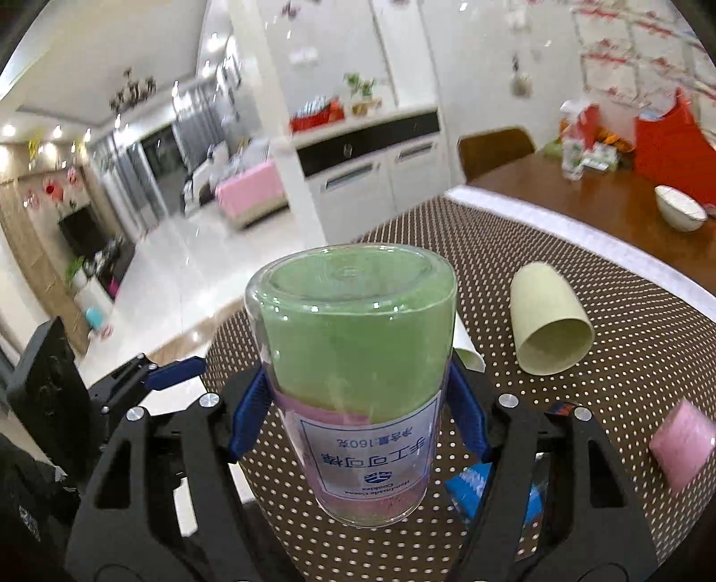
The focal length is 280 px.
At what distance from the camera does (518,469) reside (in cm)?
4.9

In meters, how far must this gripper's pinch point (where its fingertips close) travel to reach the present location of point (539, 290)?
0.205

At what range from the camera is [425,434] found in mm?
88

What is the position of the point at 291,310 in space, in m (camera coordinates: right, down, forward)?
(-0.018, 0.009, 0.072)

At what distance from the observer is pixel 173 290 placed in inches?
86.03

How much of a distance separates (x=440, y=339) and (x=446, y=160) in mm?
1665

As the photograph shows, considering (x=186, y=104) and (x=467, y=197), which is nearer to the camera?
(x=467, y=197)

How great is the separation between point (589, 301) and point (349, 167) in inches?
44.43

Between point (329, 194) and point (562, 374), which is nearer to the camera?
point (562, 374)

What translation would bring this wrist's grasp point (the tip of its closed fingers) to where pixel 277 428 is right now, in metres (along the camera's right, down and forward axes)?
(-0.090, 0.128, 0.128)

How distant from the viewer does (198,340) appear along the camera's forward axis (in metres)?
1.593

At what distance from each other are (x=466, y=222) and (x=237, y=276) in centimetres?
197.9

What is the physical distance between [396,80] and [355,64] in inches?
11.60

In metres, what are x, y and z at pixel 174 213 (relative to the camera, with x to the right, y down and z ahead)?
(-3.437, -1.160, 4.195)

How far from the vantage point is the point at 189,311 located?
186.0cm

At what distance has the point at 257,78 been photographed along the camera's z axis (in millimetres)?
1134

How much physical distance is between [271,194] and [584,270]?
9.246 feet

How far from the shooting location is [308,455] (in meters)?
0.091

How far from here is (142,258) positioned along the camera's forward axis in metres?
3.168

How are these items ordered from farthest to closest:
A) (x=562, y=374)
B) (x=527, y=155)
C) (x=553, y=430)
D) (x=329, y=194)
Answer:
(x=329, y=194)
(x=527, y=155)
(x=562, y=374)
(x=553, y=430)

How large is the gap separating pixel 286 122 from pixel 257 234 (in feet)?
5.106

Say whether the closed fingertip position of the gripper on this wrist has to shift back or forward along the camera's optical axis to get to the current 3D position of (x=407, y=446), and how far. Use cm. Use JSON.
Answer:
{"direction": "back", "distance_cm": 4.5}

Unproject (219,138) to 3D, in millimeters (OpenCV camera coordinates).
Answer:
(-2396, -2363, 3875)

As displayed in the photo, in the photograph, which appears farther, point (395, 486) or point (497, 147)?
point (497, 147)

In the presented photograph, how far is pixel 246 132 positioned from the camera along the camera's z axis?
3.682m

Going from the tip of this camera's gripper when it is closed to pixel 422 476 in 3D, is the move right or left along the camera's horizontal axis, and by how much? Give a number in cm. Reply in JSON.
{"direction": "right", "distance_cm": 2.7}

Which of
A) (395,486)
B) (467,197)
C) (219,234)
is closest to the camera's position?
(395,486)
